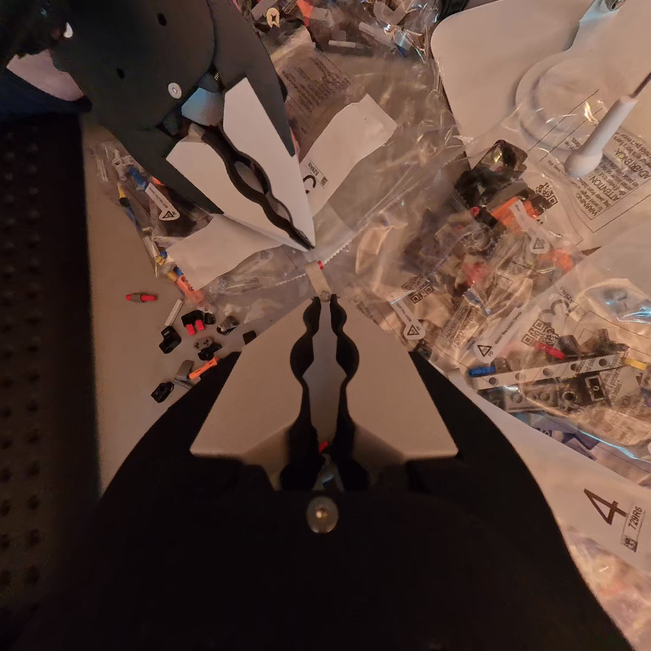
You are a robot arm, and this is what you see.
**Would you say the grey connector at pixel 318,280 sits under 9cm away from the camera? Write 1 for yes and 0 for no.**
0

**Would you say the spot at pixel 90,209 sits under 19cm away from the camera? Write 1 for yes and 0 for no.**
0

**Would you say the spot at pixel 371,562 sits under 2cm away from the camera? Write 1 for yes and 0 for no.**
0

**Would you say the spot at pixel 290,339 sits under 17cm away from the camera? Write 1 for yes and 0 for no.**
1

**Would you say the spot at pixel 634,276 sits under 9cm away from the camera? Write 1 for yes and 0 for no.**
0

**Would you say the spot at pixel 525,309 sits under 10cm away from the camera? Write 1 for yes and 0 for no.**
0

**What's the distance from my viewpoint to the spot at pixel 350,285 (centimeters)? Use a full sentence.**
From the lens, the spot at pixel 350,285 is about 20.5cm away.

